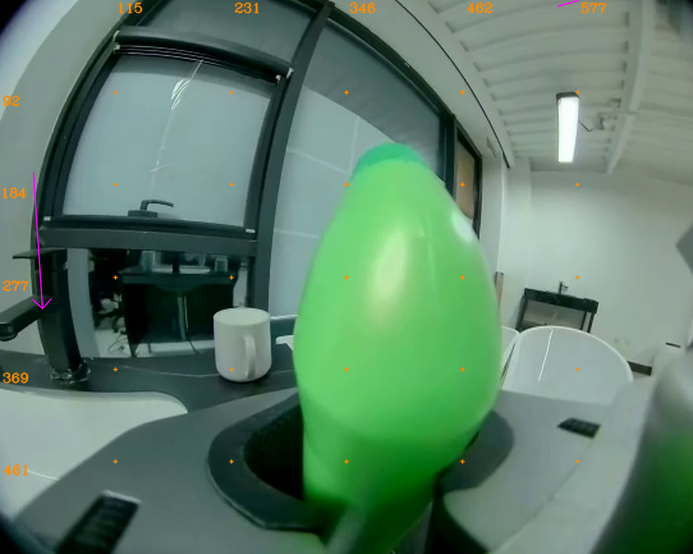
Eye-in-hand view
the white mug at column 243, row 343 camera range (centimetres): 23.0
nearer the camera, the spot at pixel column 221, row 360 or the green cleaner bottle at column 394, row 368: green cleaner bottle at column 394, row 368
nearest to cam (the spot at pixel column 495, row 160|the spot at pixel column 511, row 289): spot at pixel column 495, row 160
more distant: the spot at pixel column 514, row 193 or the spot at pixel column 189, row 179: spot at pixel column 514, row 193
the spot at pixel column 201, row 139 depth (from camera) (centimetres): 57.0
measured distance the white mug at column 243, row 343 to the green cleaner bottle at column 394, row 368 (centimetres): 24.0
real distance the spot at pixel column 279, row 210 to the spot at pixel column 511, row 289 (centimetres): 322.2
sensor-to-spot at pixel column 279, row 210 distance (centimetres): 83.4
